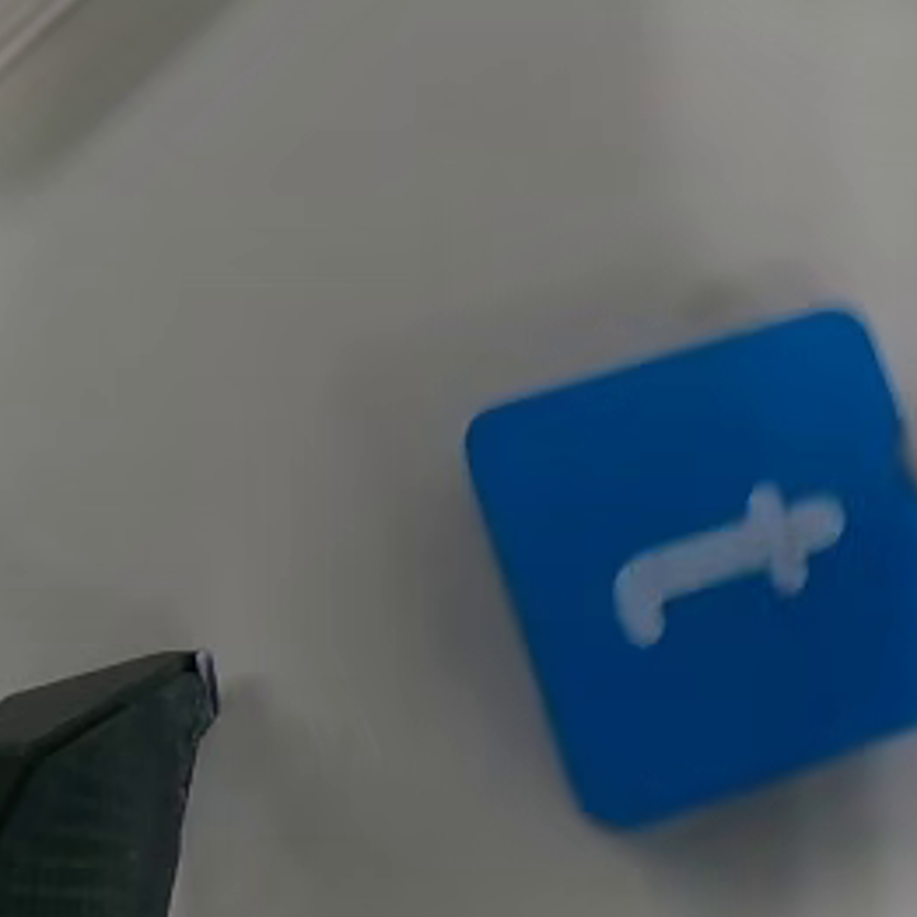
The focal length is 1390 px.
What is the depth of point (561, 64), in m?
0.120
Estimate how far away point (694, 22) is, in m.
0.122
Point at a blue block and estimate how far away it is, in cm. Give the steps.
Position in the image: (729, 568)
Edges: (661, 357), (798, 769)
Span in pixels = √((798 - 661)² + (769 - 357)²) = 434 px
True span ≈ 3.1 cm
Distance from the camera = focal length · true span / span in pixels = 1390 · 3.1 / 434 = 9.9 cm
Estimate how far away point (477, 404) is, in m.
0.114
